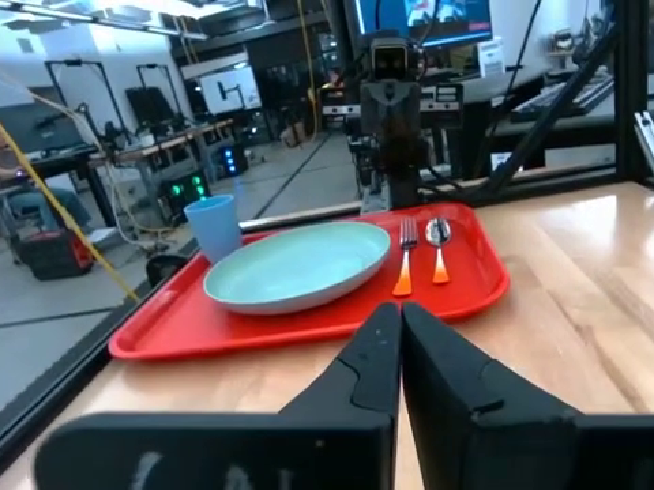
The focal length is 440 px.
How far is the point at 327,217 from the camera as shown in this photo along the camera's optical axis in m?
0.823

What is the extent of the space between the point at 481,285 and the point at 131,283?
11.232 feet

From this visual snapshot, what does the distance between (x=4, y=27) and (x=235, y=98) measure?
2235mm

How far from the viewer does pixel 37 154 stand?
4075mm

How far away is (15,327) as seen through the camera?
310.7cm

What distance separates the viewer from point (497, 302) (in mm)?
438

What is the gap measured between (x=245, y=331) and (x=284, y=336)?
8.4cm

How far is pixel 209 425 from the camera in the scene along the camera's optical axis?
3.5 centimetres

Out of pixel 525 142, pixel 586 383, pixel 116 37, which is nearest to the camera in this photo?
pixel 586 383

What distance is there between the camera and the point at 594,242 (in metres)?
0.508

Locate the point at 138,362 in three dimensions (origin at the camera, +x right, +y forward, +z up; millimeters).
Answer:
(-207, 500, -130)

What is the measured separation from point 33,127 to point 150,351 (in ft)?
14.813

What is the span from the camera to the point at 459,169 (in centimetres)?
107.8

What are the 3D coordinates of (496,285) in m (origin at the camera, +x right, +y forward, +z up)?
(0.173, 0.438, -0.041)

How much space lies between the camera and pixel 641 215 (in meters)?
0.546

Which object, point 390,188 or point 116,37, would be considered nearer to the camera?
point 390,188
